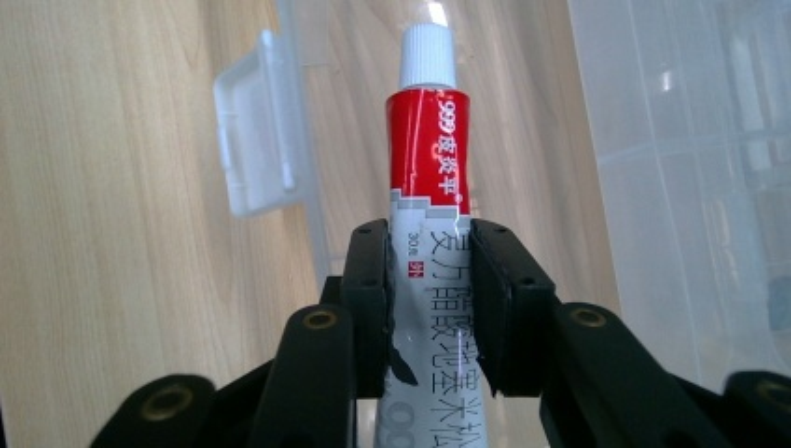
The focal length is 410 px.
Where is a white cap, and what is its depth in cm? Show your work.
Pixel: (426, 43)
Endpoints: (402, 56), (453, 54)
Span in the image = √((453 − 402)² + (56 − 54)²) = 51 px
Physical span ≈ 1.4 cm
Depth = focal length × physical span ÷ span in the image = 410 × 1.4 ÷ 51 = 11.3 cm
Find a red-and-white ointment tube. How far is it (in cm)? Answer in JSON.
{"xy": [430, 415], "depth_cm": 9.0}
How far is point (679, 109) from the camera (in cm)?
29.6
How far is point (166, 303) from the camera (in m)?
0.233
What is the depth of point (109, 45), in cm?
23.7
